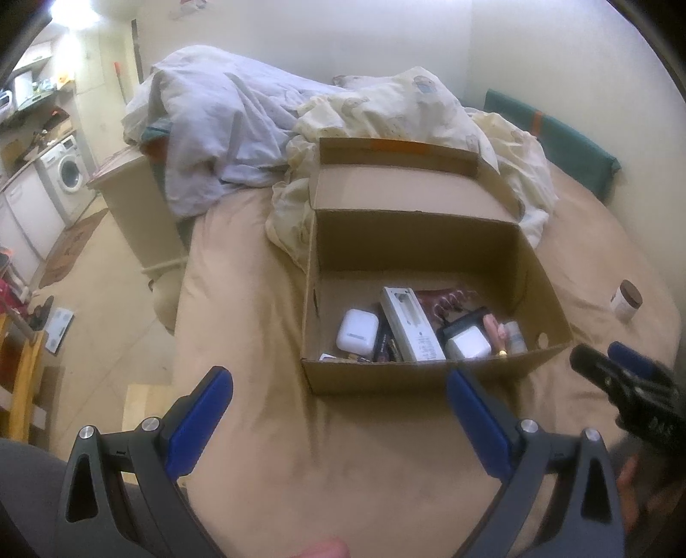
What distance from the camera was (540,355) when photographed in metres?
0.200

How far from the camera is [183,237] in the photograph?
1.637ft

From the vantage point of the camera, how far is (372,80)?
1154mm

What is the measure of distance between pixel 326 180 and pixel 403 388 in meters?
0.286

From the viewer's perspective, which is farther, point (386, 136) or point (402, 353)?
point (386, 136)

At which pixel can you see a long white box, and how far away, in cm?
(413, 326), 28.5 cm

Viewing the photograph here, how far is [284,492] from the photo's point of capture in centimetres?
19.2

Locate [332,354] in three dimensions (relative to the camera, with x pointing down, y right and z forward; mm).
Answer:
(70, -8, 290)

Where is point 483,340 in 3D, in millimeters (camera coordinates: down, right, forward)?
(57, 168, 274)

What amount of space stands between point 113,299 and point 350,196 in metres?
1.217

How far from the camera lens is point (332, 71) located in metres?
1.139

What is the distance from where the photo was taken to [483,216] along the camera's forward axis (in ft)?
0.965

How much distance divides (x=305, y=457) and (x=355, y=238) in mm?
252

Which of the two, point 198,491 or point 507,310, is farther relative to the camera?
point 507,310

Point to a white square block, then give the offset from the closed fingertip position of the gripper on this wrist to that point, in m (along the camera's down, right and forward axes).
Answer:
(467, 347), offset (0.027, 0.144, 0.138)

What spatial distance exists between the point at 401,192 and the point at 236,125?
368 mm

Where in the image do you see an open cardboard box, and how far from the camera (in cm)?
[428,378], 22.0 cm

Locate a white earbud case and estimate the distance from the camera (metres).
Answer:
(357, 330), 0.290 metres

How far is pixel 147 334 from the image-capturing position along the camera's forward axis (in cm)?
78.4

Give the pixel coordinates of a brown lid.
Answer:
(630, 297)

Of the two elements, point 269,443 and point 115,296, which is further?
point 115,296

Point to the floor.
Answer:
(98,278)

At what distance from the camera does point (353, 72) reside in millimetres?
1169
